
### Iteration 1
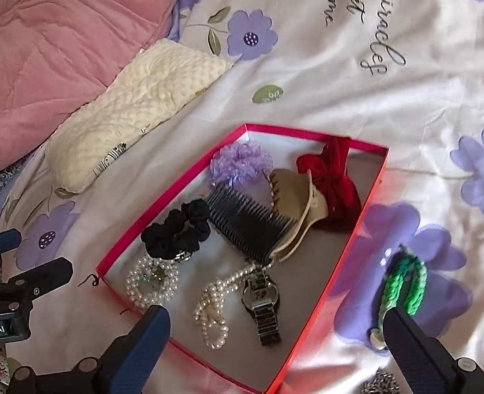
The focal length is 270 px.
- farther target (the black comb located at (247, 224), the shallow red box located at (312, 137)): shallow red box

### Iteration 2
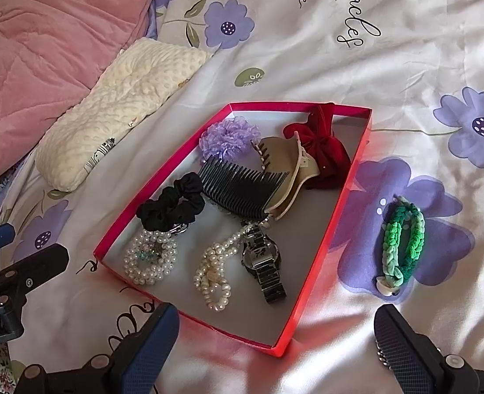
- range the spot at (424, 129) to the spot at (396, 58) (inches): 5.8
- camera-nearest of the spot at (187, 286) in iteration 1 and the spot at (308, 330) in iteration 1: spot at (308, 330) in iteration 1
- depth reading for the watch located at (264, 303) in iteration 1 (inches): 7.6
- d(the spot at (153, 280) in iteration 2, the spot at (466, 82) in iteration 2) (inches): 19.4
